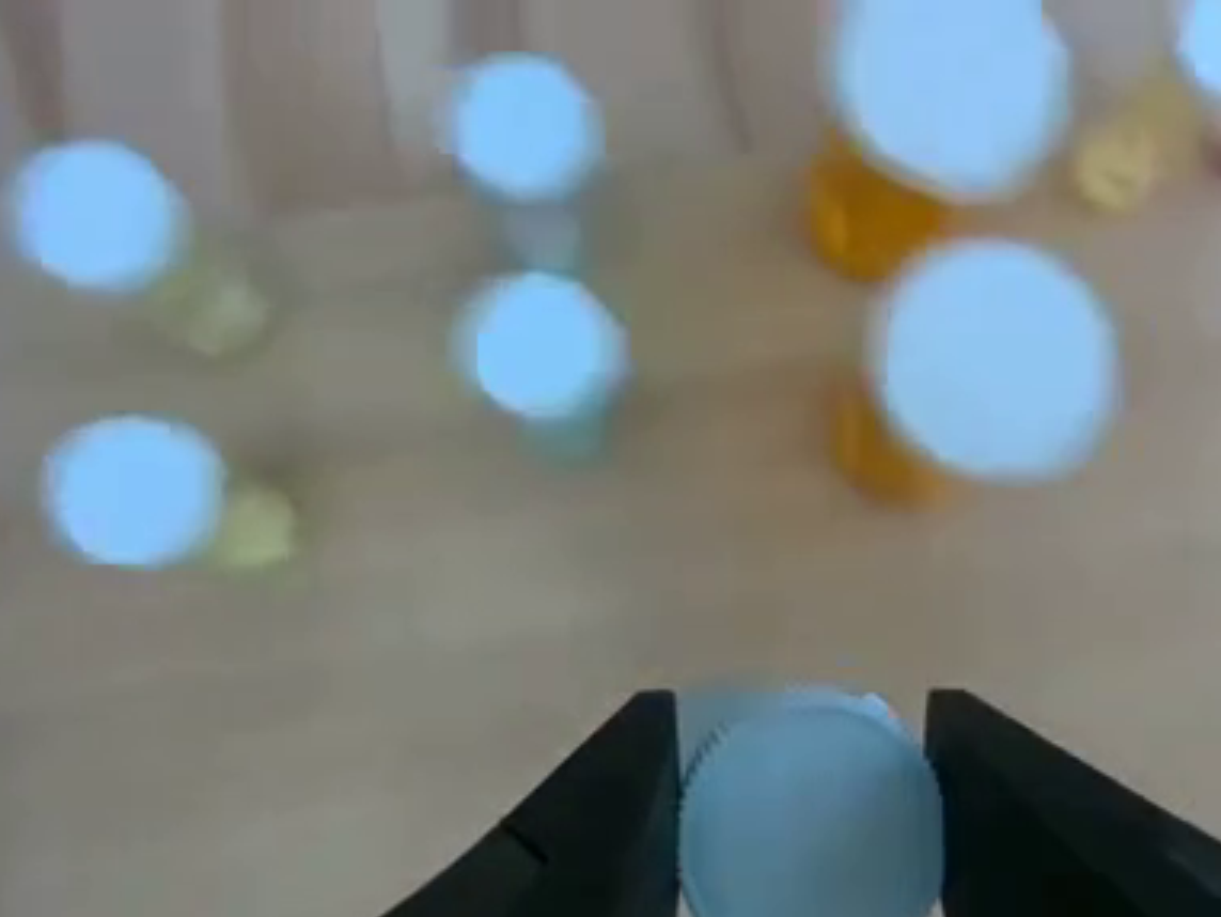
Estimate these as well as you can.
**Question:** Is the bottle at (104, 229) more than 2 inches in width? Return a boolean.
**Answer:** false

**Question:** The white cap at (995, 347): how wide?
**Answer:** 1.8 inches

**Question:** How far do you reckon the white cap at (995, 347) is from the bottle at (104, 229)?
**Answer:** 6.3 inches

